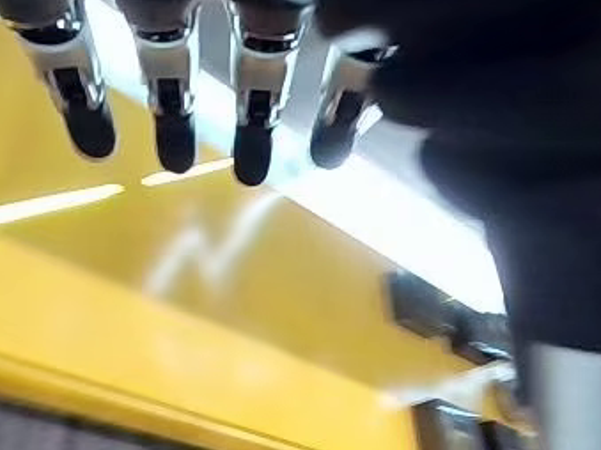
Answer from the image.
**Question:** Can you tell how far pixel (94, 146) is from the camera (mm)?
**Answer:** 183 mm

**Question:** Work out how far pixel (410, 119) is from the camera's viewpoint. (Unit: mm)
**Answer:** 107 mm

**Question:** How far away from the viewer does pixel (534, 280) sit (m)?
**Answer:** 0.130 m

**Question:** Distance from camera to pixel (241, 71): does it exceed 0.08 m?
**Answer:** Yes

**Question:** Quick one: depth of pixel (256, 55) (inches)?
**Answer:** 6.8 in

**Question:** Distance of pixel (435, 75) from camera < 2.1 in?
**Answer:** No

